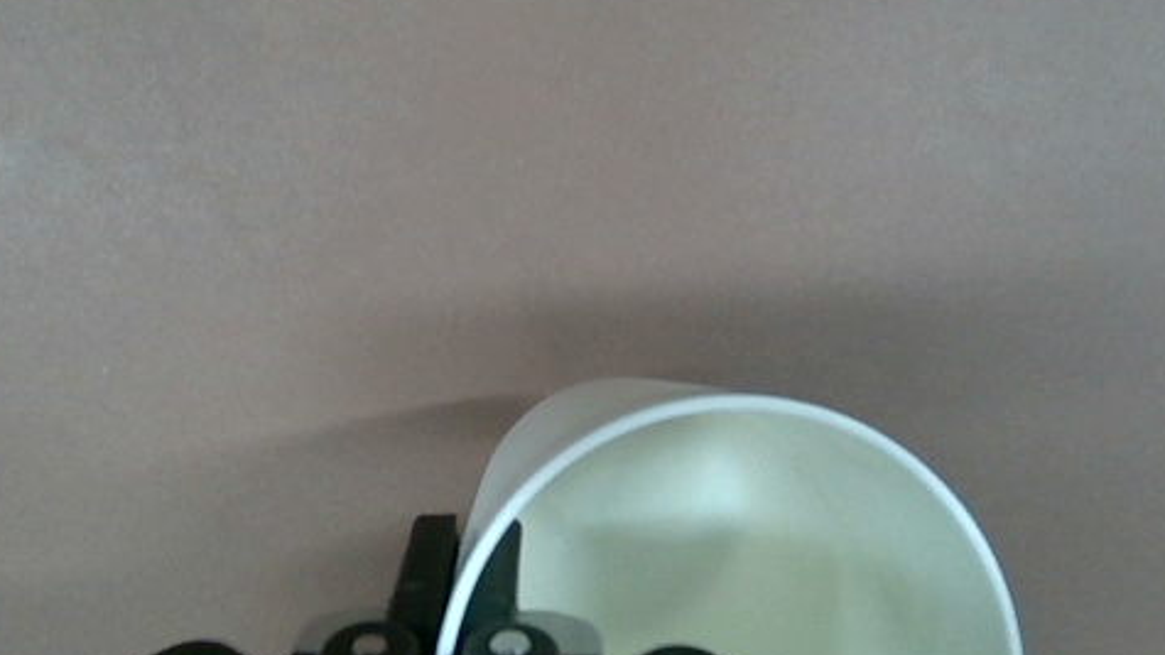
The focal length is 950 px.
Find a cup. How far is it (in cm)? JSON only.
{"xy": [756, 531], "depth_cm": 18.7}
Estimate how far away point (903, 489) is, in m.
0.136
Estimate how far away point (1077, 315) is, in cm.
24.0
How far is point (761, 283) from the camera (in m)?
0.231
